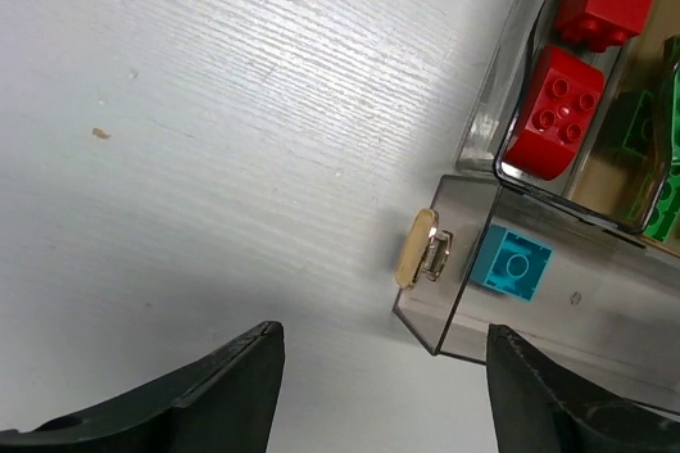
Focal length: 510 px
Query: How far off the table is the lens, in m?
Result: 0.254 m
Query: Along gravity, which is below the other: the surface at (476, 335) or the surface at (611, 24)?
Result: The surface at (476, 335)
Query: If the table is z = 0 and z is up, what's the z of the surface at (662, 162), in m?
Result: 0.065 m
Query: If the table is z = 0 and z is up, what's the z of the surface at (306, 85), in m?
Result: 0.000 m
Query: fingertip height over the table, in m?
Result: 0.118 m
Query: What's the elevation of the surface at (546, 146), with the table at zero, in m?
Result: 0.023 m
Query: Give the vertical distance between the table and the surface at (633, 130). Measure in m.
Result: 0.024 m
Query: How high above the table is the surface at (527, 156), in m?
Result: 0.017 m
